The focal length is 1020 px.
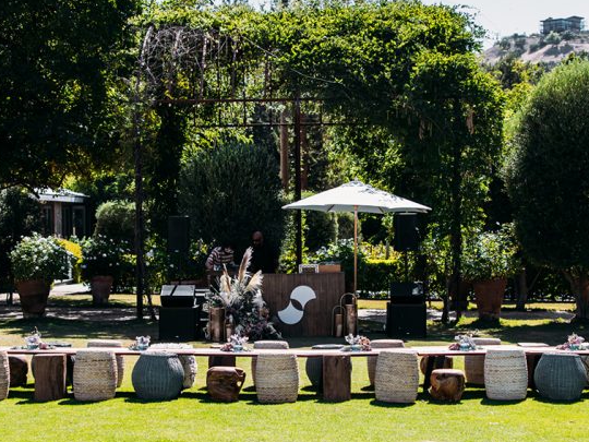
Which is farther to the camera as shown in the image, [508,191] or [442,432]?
[508,191]

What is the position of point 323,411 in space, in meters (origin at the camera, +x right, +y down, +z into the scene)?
(0.25, 1.67, 9.00)

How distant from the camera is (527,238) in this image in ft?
56.3

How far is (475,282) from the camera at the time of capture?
17466 mm

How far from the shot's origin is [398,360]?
373 inches

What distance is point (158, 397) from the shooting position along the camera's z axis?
954 centimetres

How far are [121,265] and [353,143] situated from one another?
6.38 meters

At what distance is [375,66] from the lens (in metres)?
17.8

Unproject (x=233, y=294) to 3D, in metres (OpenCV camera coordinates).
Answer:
(-0.84, 1.02, 14.28)

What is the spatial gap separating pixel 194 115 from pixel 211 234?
8.67ft

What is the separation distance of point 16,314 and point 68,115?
4.02 meters

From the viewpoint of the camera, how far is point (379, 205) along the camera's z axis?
15.3m

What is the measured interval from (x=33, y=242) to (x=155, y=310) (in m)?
2.78

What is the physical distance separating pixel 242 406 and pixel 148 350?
43.8 inches

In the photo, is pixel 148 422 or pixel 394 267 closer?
pixel 148 422

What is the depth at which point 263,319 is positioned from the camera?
14.6 metres

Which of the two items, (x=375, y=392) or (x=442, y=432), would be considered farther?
(x=375, y=392)

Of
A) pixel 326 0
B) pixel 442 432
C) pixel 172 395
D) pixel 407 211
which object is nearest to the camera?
pixel 442 432

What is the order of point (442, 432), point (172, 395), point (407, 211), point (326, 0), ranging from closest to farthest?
1. point (442, 432)
2. point (172, 395)
3. point (407, 211)
4. point (326, 0)

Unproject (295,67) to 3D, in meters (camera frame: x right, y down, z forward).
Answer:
(0.01, -2.73, 18.11)

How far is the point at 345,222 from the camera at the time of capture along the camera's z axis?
31970mm

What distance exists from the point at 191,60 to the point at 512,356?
36.9ft

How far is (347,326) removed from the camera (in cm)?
1519
